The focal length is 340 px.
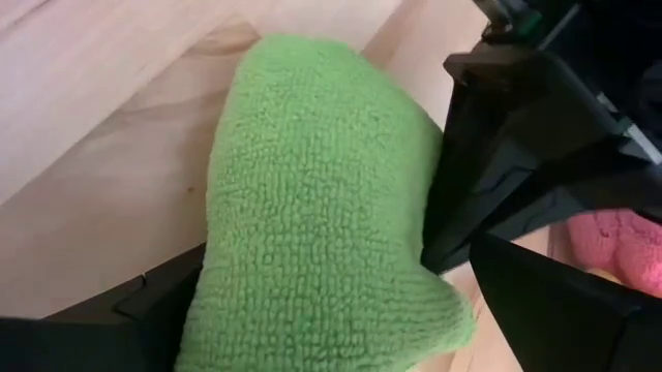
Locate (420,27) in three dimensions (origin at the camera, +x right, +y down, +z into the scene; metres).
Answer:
(0.049, -0.087, 0.182)

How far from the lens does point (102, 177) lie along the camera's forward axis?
3.68 inches

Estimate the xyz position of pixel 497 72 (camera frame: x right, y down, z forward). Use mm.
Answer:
(49, -34, 99)

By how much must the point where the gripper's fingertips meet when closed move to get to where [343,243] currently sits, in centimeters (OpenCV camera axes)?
(-0.7, -0.5, -3.0)

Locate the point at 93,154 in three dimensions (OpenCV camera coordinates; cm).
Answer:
(-6.6, -0.9, 9.2)

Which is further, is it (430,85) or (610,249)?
(610,249)

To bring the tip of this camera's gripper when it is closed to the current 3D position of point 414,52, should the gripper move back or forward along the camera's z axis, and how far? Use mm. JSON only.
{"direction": "forward", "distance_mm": 68}

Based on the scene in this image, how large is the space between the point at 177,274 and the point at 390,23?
0.499 feet

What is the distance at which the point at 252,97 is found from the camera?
90mm

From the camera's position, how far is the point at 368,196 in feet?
0.29

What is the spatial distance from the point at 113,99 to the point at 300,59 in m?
0.06

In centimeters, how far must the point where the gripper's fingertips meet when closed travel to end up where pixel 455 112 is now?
5.9

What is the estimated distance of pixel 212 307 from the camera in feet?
0.24

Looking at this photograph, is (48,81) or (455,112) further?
(455,112)

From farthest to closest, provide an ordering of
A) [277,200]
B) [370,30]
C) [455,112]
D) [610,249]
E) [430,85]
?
[610,249]
[430,85]
[370,30]
[455,112]
[277,200]

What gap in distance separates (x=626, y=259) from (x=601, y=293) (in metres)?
0.21

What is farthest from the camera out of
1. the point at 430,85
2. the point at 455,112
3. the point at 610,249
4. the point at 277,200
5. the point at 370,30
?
the point at 610,249

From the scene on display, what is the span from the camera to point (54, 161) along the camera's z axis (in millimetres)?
87

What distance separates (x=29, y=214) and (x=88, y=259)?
1.8cm

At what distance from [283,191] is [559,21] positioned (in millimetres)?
85

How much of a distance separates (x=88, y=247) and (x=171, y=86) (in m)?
0.05

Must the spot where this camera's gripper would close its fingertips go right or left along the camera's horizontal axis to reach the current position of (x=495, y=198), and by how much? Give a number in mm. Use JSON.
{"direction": "right", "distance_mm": 44}

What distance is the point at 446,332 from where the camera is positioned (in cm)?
9.2

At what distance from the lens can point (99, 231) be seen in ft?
0.30

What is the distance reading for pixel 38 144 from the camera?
0.09 meters

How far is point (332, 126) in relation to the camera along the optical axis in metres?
0.09

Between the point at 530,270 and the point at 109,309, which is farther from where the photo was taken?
the point at 530,270
